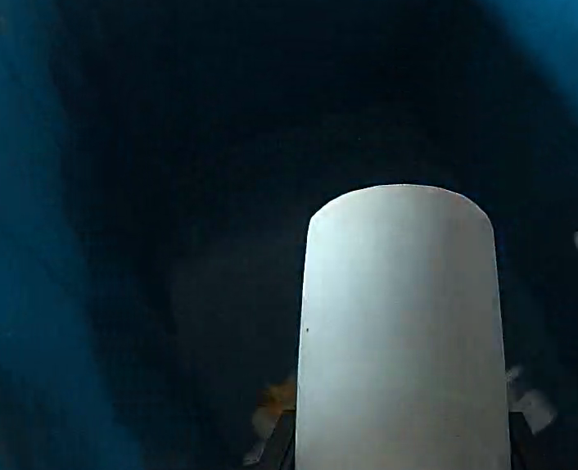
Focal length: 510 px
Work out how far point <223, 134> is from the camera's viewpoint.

506mm.

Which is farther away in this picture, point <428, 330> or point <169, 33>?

Point <169, 33>.

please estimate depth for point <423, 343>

91mm.

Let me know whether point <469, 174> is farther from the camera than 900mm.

No.

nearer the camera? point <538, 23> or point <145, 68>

Point <538, 23>.

